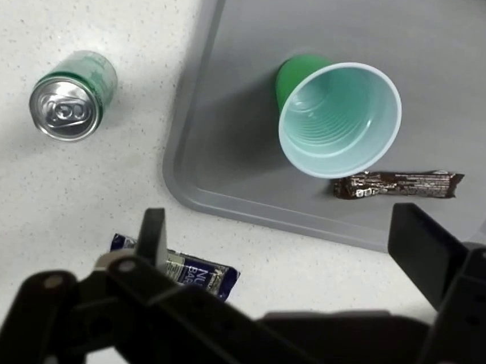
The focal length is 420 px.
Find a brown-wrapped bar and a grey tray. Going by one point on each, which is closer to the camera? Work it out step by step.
Brown-wrapped bar: pixel (370, 183), depth ~ 45.5 cm
Grey tray: pixel (461, 40), depth ~ 40.8 cm
Comparison: 40.8 < 45.5
Closer to the camera: grey tray
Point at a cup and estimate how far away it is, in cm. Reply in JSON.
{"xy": [339, 103], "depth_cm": 39.1}
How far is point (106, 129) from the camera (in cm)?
44.7
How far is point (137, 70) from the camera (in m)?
0.418
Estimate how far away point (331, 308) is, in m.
0.571
